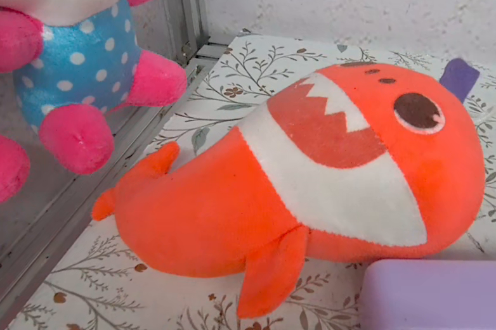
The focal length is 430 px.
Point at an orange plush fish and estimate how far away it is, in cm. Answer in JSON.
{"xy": [345, 175], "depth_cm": 16.9}
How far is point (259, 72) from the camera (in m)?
0.381
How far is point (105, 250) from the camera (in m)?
0.250
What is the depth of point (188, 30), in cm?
45.7
